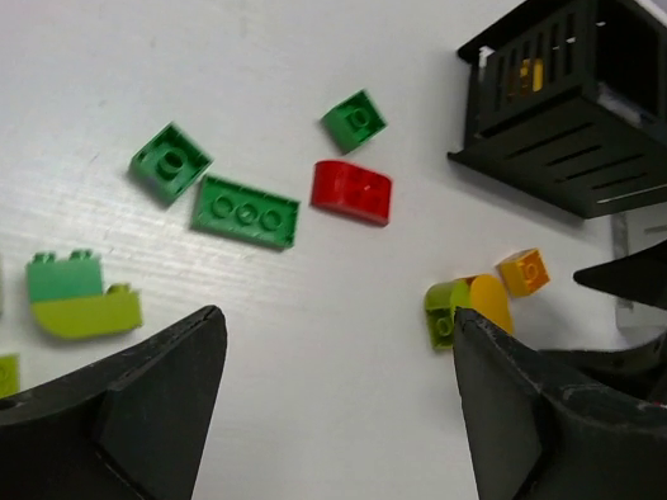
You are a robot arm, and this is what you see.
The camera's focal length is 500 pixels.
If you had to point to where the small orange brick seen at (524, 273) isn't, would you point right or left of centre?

left

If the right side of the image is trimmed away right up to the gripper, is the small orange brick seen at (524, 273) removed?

yes

